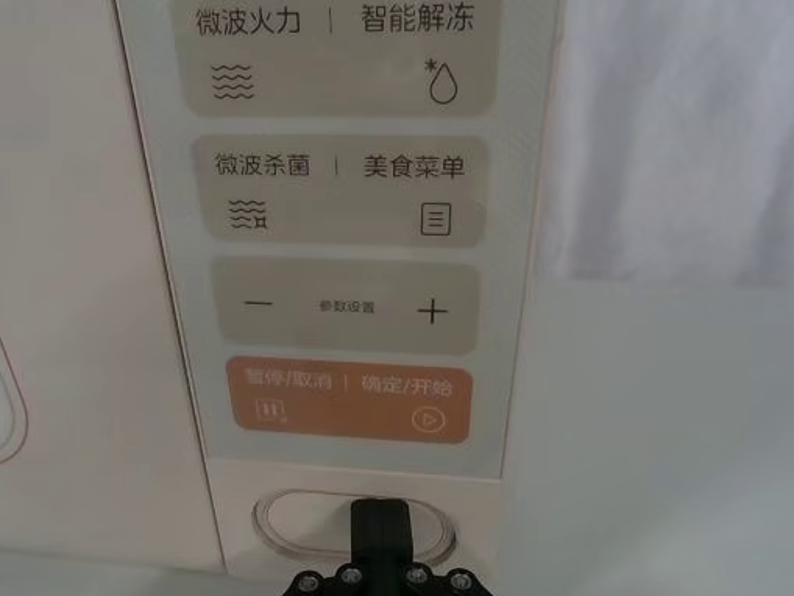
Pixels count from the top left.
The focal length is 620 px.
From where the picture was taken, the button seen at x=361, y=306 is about 13.5 centimeters away.
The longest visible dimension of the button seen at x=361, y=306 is 5.8 centimeters.
